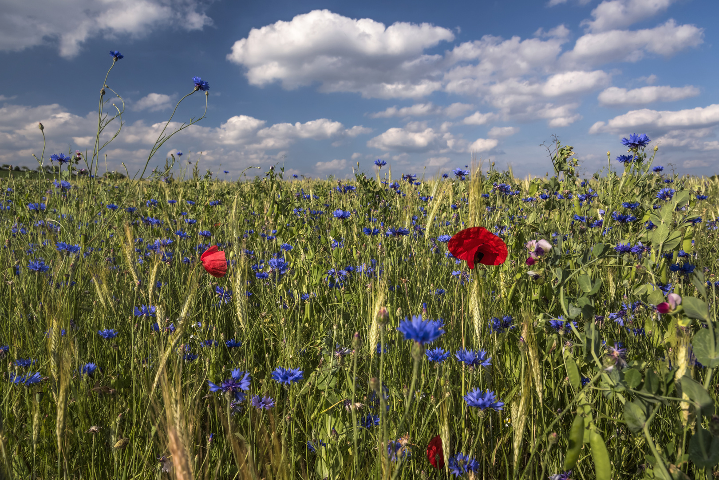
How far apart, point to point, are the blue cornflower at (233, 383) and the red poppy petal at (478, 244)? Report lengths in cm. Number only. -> 32.0
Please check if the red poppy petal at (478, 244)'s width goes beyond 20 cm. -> no
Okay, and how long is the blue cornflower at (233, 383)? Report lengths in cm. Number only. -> 4.6
